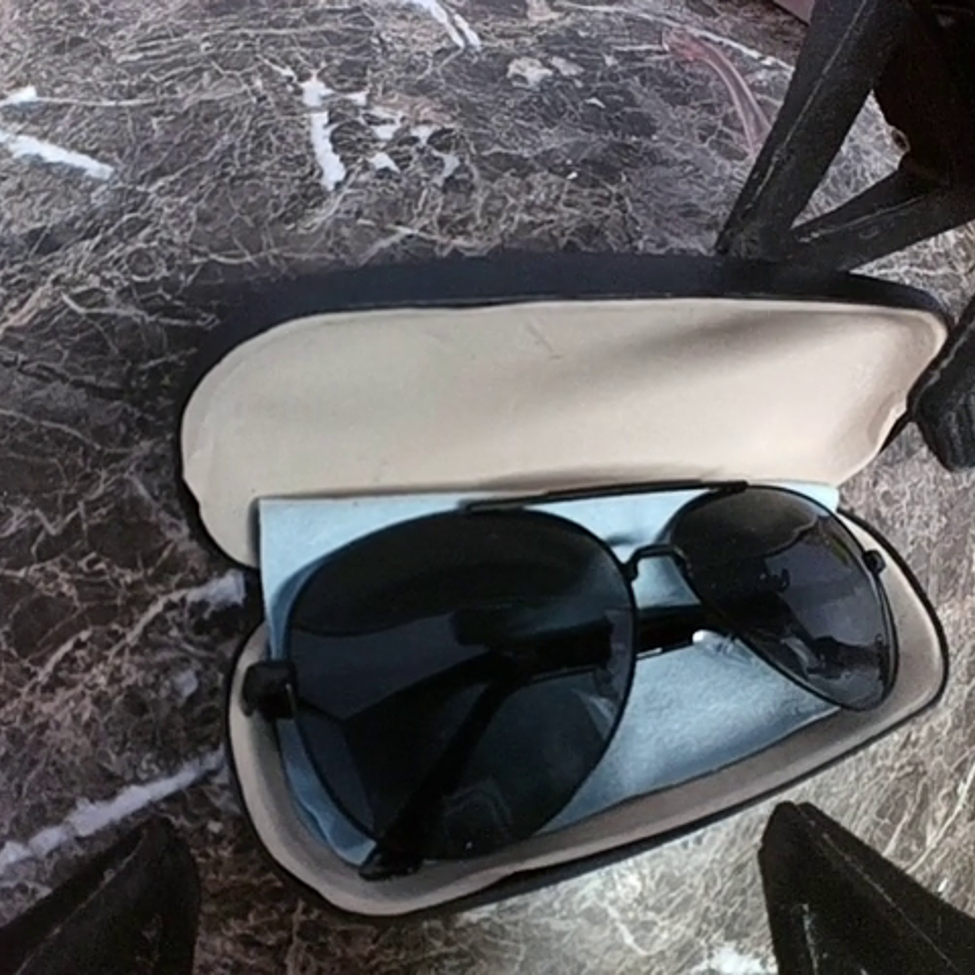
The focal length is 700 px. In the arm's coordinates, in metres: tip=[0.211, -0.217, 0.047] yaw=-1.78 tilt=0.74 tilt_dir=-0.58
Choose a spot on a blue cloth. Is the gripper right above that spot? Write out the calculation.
Blue cloth: at (711, 705)
Going straight down, the gripper lands at: (482, 859)
Error right in the picture ≈ 0.048 m
Error up in the picture ≈ 0.020 m
Picture right, in the arm's axes = (cos(yaw), sin(yaw)) = (cos(-1.78), sin(-1.78)) = (-0.208, -0.978)
Picture up, in the arm's axes = (-sin(yaw), cos(yaw)) = (0.978, -0.208)
Move = error right * picture right + error up * picture up = 0.048 * (-0.208, -0.978) + 0.020 * (0.978, -0.208) = (0.010, -0.051) m
New position = tip + move = (0.211, -0.217) + (0.010, -0.051) = (0.221, -0.268) m
Distance to move = sqrt(0.010^2 + (-0.051)^2) = 0.052 m
Lined up (within 0.02 m)? 0.052 >= 0.02, so no
